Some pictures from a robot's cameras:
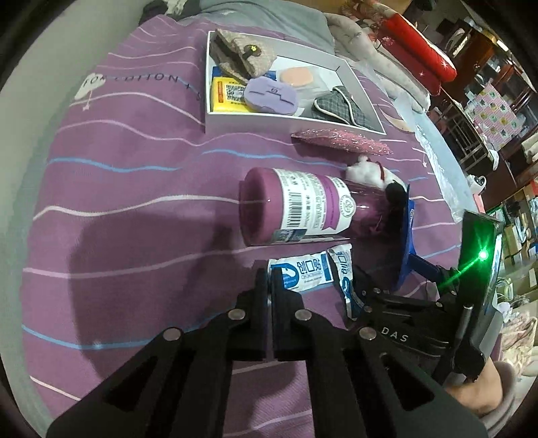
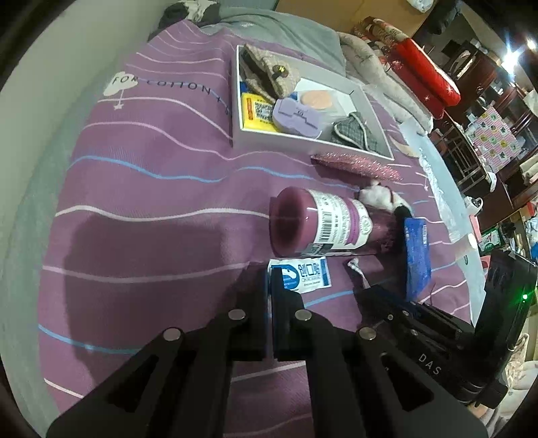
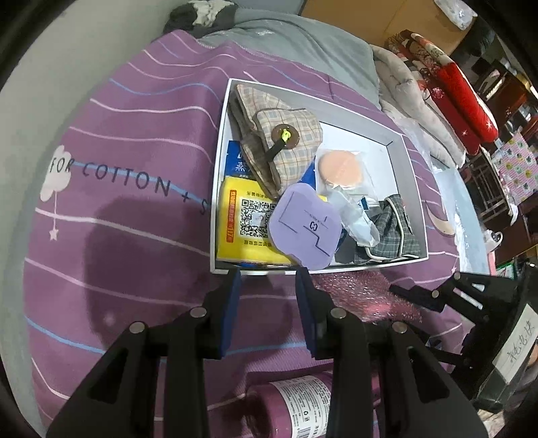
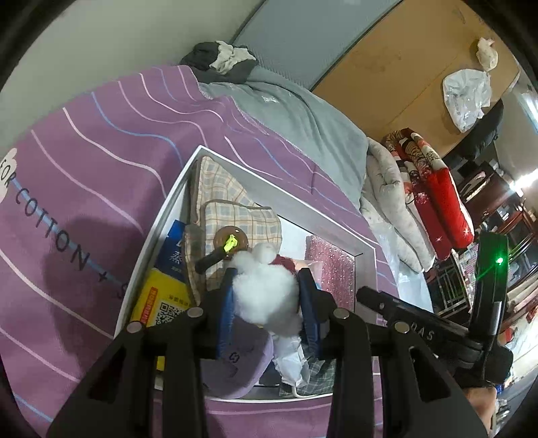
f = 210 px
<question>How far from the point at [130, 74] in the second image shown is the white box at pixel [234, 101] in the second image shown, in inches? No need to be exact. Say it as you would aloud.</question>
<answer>Six inches.</answer>
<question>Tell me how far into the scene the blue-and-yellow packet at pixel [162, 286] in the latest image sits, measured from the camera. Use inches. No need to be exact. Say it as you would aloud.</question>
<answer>Five inches.</answer>
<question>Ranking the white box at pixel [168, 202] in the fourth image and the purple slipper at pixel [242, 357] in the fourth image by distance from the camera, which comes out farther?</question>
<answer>The white box.</answer>
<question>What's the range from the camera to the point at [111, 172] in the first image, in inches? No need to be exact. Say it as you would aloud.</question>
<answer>Five inches.</answer>
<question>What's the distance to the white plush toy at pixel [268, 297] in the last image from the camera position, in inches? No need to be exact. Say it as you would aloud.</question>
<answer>Four inches.</answer>
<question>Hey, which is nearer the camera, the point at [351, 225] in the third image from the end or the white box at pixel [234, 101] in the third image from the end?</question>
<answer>The point at [351, 225] in the third image from the end.</answer>
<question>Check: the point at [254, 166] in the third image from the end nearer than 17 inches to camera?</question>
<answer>Yes.</answer>
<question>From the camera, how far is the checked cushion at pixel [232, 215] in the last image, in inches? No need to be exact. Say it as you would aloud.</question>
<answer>Six inches.</answer>
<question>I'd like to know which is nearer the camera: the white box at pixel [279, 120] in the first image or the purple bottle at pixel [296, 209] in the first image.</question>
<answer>The purple bottle.</answer>
